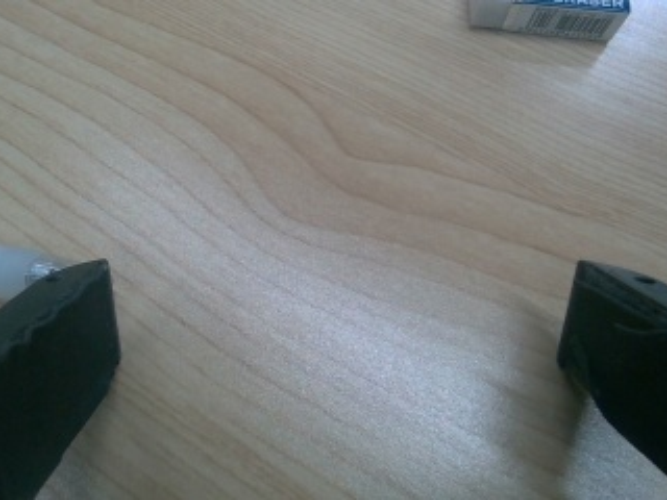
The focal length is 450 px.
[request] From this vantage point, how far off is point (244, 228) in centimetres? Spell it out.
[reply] Eleven centimetres
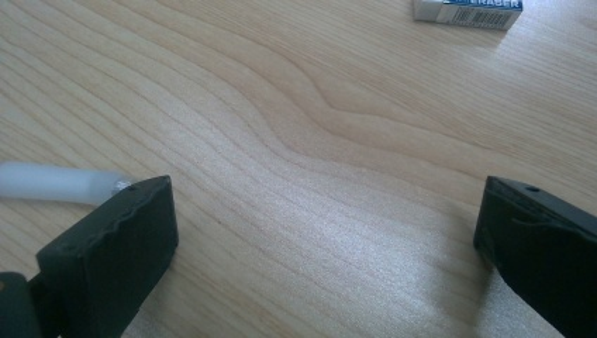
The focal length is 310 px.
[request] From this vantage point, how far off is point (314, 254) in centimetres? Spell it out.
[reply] Ten centimetres
